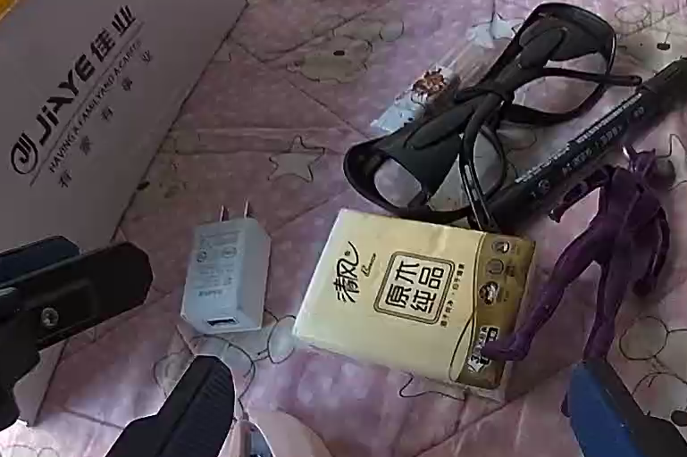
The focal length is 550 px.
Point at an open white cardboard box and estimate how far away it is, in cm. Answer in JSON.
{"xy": [62, 140], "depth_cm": 22.1}
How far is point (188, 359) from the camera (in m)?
0.212
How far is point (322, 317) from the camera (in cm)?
18.5
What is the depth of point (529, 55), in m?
0.232
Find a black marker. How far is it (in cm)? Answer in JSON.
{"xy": [589, 140], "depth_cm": 21.4}
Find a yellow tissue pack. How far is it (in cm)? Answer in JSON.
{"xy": [414, 296], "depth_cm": 18.0}
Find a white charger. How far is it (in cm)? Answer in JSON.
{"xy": [224, 276], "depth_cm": 20.8}
